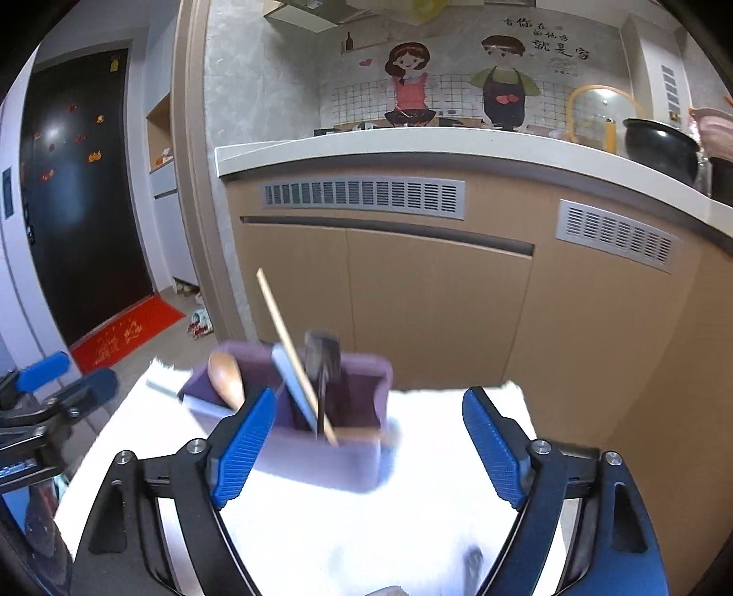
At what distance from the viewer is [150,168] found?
4.677ft

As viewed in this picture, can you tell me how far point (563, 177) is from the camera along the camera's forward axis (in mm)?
389

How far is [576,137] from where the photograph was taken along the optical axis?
0.66m

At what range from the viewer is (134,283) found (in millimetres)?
1693

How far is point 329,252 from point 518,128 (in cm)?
84.6

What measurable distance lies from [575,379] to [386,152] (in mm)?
694

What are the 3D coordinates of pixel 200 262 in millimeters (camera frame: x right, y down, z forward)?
(-622, -182, 911)

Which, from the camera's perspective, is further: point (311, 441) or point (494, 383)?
point (494, 383)

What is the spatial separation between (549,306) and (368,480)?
518mm

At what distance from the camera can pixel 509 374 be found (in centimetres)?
64.8

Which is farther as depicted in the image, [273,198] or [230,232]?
[230,232]

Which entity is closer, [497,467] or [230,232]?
[497,467]

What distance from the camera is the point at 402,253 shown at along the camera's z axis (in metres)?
0.65

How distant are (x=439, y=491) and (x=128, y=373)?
1.61 m

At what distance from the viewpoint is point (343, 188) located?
2.097 ft

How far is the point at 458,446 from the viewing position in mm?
275

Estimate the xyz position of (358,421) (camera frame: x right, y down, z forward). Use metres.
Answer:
(-0.009, 0.110, 0.268)
